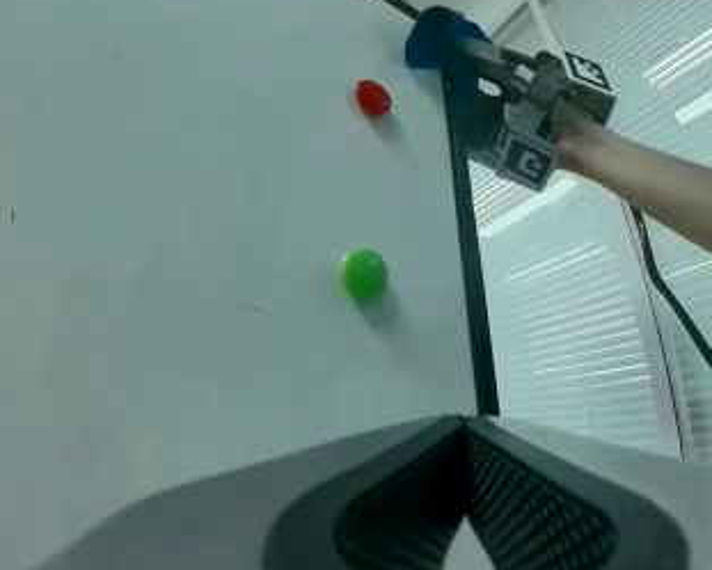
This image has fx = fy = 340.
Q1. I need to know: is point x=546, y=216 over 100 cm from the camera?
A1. no

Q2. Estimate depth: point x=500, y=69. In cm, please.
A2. 27.2 cm

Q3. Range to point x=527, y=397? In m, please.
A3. 0.740 m

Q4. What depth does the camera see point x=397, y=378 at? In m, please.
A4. 0.177 m

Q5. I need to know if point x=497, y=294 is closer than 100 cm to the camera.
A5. yes

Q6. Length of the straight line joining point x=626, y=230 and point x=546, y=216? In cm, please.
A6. 20.7 cm

